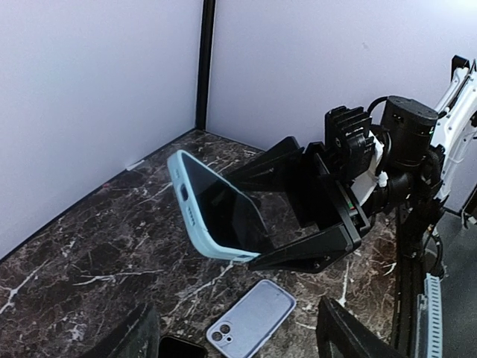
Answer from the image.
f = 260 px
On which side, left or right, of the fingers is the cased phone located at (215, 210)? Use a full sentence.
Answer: For alignment with the cased phone located at (215, 210), the direction of travel is left.
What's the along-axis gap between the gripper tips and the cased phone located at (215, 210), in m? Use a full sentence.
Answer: In the gripper's forward direction, the gap from the tips to the cased phone located at (215, 210) measures 0.076 m.
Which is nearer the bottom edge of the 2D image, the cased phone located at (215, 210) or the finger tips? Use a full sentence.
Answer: The finger tips are closer to the bottom edge than the cased phone located at (215, 210).
